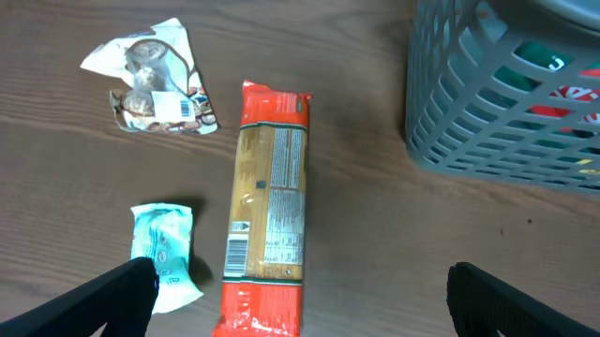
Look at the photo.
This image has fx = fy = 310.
Compared with the fingertips, the small teal packet sits off to the side by 0.146 m to the left.
By my estimate, the small teal packet is 0.324 m from the camera.
